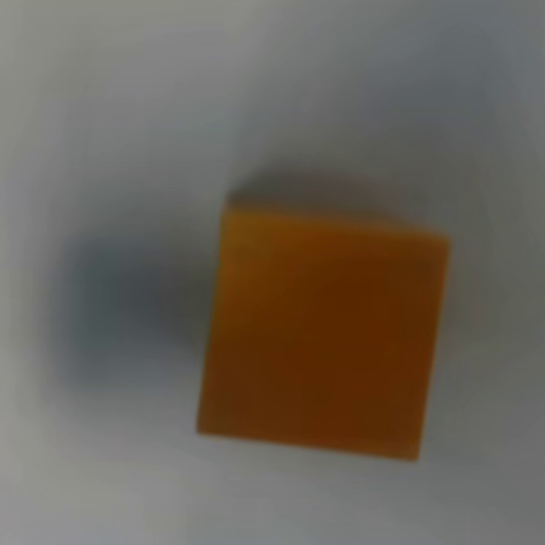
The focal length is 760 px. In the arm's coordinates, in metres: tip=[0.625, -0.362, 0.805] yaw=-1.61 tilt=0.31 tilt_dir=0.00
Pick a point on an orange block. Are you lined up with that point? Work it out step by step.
Orange block: pixel (321, 327)
Spot straight below the gripper: (250, 405)
Offset right in the picture ≈ 0.012 m
Offset up in the picture ≈ 0.014 m
Picture right, in the arm's axes = (cos(yaw), sin(yaw)) = (cos(-1.61), sin(-1.61)) = (-0.039, -0.999)
Picture up, in the arm's axes = (-sin(yaw), cos(yaw)) = (0.999, -0.039)
Move = offset right × picture right + offset up × picture up = 0.012 × (-0.039, -0.999) + 0.014 × (0.999, -0.039) = (0.014, -0.013) m
Goal = tip + move = (0.625, -0.362) + (0.014, -0.013) = (0.639, -0.375) m
Distance to move = √(0.014² + (-0.013)²) = 0.019 m
Lined up (within 0.02 m)? 0.019 < 0.02, so yes
